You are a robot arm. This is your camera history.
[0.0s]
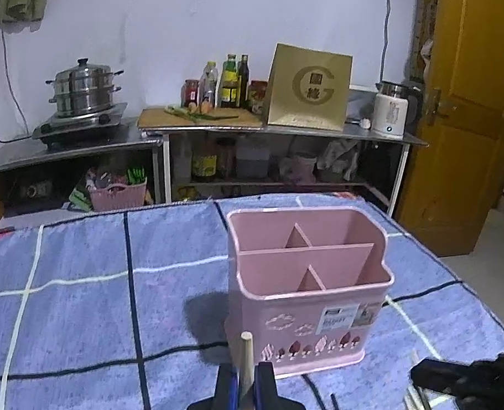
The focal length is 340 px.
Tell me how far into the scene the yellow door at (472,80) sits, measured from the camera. 1386 millimeters.
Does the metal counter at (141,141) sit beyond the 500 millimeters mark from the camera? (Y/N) Y.
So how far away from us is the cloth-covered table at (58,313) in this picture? 360 millimeters.
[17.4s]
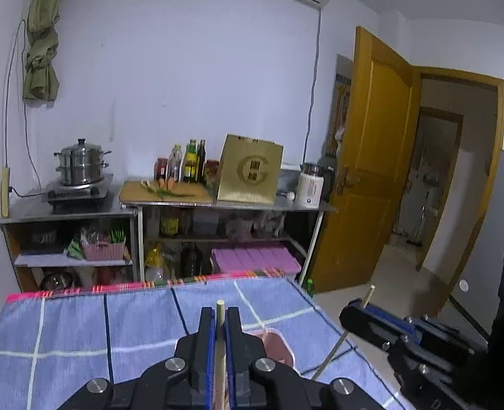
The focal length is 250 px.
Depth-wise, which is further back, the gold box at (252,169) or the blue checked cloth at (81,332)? The gold box.
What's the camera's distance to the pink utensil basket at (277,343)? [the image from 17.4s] 314 millimeters.
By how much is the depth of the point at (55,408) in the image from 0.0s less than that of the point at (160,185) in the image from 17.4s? 999 millimeters.
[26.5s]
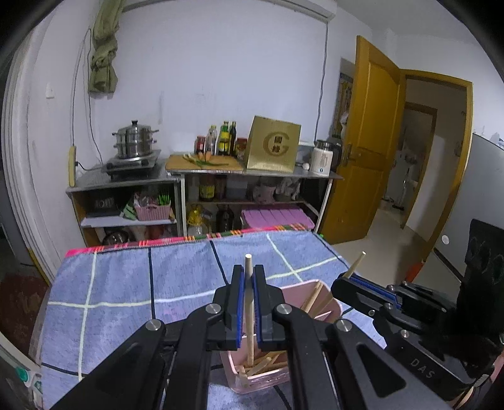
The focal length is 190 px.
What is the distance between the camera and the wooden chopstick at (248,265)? 115 millimeters.
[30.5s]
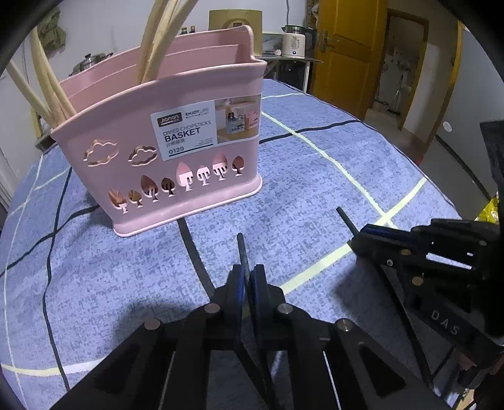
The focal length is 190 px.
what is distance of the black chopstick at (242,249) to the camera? 137 millimeters.
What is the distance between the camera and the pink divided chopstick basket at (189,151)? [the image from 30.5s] 118 millimeters.
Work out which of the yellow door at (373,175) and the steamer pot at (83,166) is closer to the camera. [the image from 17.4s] The steamer pot.
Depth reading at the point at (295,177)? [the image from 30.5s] 180 millimeters.
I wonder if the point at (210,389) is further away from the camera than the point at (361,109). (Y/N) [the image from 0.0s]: N.
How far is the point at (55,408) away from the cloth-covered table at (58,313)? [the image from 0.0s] 142 millimeters.
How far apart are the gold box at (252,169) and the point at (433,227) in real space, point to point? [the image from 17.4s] 2667 millimeters.
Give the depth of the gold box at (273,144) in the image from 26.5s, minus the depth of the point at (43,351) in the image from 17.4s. 759 millimeters.
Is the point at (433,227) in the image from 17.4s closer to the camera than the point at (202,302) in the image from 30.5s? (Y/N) N.
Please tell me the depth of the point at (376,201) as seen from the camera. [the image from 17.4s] 1753 millimeters.
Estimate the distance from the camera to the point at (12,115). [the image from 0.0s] 1232 millimeters.
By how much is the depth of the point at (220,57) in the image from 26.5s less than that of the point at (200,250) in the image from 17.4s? 616 millimeters.
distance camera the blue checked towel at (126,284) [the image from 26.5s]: 339 millimeters.
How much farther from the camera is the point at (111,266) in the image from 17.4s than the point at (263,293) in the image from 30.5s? 1074 millimeters.
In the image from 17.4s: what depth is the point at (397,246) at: 3217 millimeters.
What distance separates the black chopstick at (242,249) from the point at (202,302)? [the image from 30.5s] 47 millimeters.
